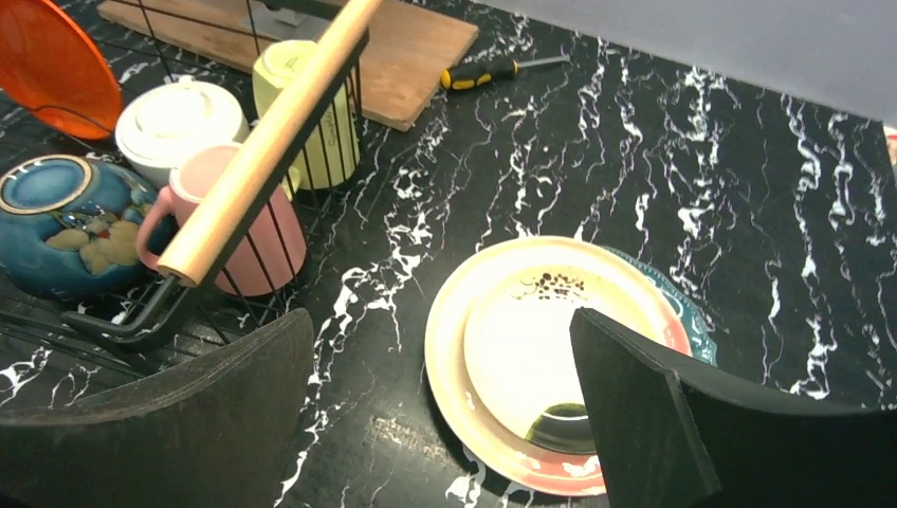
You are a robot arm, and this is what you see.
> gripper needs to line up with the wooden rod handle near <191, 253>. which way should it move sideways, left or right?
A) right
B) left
B
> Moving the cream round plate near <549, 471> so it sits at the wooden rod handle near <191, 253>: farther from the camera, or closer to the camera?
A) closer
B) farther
A
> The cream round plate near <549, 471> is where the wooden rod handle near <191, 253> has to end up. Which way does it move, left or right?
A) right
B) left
A
